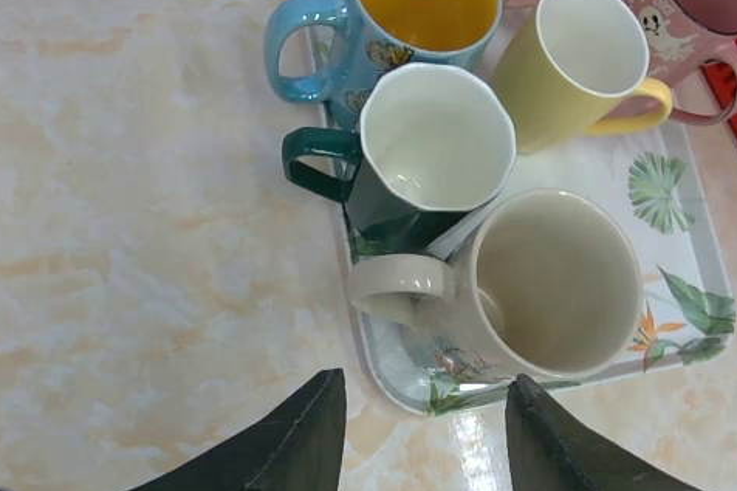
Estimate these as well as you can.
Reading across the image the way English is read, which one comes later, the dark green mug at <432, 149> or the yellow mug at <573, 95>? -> The yellow mug
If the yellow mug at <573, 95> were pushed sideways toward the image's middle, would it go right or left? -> Left
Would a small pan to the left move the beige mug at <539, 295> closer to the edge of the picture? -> Yes
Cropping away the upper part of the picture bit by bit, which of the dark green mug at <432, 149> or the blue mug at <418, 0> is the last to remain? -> The dark green mug
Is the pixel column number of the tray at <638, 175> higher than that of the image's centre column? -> Yes
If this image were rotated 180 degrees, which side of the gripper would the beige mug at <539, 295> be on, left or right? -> Left
